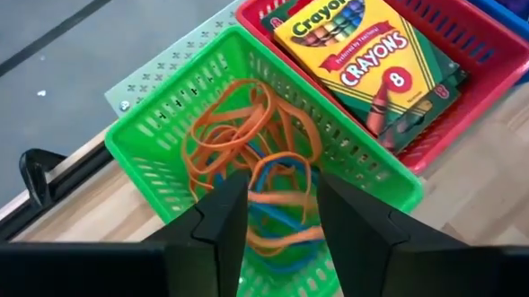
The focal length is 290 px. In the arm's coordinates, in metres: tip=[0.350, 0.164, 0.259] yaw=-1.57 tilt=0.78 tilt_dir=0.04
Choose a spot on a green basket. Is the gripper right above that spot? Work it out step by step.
Green basket: at (144, 136)
Going straight down, the gripper lands at: (277, 226)
Gap right in the image ≈ -0.089 m
Gap up in the image ≈ 0.053 m
Image right, in the arm's axes = (cos(yaw), sin(yaw)) = (cos(-1.57), sin(-1.57)) = (0.001, -1.000)
Image up, in the arm's axes = (-sin(yaw), cos(yaw)) = (1.000, 0.001)
Move = gap right × image right + gap up × image up = -0.089 × (0.001, -1.000) + 0.053 × (1.000, 0.001) = (0.053, 0.089) m
Target = tip + move = (0.350, 0.164) + (0.053, 0.089) = (0.403, 0.253) m
Distance to move = √(0.053² + 0.089²) = 0.104 m
Lined up (within 0.02 m)? 0.104 ≥ 0.02, so no
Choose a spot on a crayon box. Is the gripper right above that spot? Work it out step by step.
Crayon box: at (354, 42)
Going straight down, the gripper lands at: (277, 226)
Gap right in the image ≈ 0.051 m
Gap up in the image ≈ 0.105 m
Image right, in the arm's axes = (cos(yaw), sin(yaw)) = (cos(-1.57), sin(-1.57)) = (0.001, -1.000)
Image up, in the arm's axes = (-sin(yaw), cos(yaw)) = (1.000, 0.001)
Move = gap right × image right + gap up × image up = 0.051 × (0.001, -1.000) + 0.105 × (1.000, 0.001) = (0.105, -0.051) m
Target = tip + move = (0.350, 0.164) + (0.105, -0.051) = (0.455, 0.113) m
Distance to move = √(0.105² + (-0.051)²) = 0.117 m
Lined up (within 0.02 m)? 0.117 ≥ 0.02, so no
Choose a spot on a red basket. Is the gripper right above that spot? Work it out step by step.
Red basket: at (491, 53)
Going straight down, the gripper lands at: (277, 226)
Gap right in the image ≈ 0.137 m
Gap up in the image ≈ 0.096 m
Image right, in the arm's axes = (cos(yaw), sin(yaw)) = (cos(-1.57), sin(-1.57)) = (0.001, -1.000)
Image up, in the arm's axes = (-sin(yaw), cos(yaw)) = (1.000, 0.001)
Move = gap right × image right + gap up × image up = 0.137 × (0.001, -1.000) + 0.096 × (1.000, 0.001) = (0.096, -0.137) m
Target = tip + move = (0.350, 0.164) + (0.096, -0.137) = (0.446, 0.027) m
Distance to move = √(0.096² + (-0.137)²) = 0.167 m
Lined up (within 0.02 m)? 0.167 ≥ 0.02, so no
